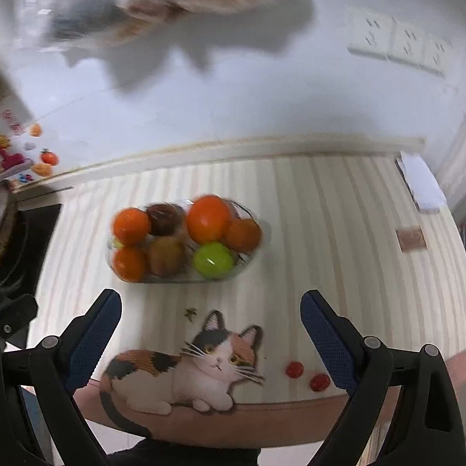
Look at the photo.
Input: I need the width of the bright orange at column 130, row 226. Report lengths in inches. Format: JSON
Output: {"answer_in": 2.4}
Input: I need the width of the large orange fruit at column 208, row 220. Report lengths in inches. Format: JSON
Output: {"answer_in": 2.6}
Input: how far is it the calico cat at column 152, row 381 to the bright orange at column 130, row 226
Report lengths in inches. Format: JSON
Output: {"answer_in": 9.9}
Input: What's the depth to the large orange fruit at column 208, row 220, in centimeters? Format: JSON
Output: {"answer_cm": 36.1}
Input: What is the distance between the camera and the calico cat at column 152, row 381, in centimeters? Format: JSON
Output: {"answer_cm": 31.5}
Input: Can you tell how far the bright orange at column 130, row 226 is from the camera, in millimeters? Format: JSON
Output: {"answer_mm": 353}
